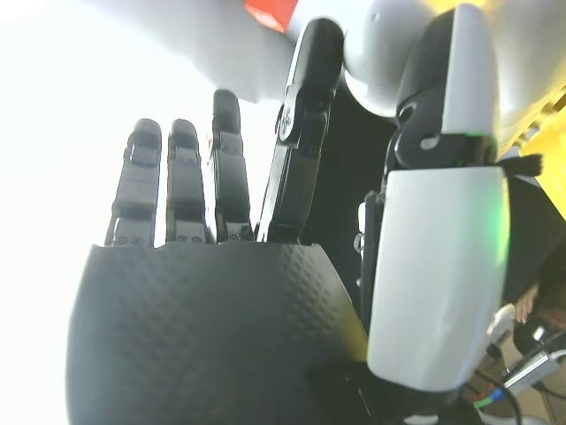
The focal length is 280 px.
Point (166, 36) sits 284 mm from the camera.
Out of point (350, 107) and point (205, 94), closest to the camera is point (205, 94).
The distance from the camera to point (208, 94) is 358 mm.
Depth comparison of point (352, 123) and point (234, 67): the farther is point (352, 123).
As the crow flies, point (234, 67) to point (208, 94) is 50 mm.
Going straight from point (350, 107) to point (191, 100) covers 384 mm.
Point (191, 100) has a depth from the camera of 351 mm.
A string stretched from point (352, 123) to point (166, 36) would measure 433 mm.
